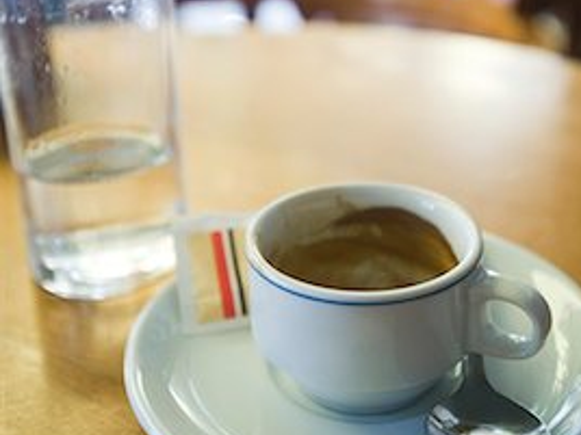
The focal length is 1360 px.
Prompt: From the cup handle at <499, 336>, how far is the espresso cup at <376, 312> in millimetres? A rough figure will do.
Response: 40

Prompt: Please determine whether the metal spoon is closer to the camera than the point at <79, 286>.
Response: yes

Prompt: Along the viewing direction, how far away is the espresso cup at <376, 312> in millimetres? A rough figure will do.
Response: 341

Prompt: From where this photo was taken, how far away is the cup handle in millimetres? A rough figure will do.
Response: 361

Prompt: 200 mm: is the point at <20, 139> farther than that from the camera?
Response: yes

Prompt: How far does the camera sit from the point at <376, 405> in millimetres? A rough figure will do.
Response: 355

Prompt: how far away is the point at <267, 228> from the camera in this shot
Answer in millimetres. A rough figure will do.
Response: 385

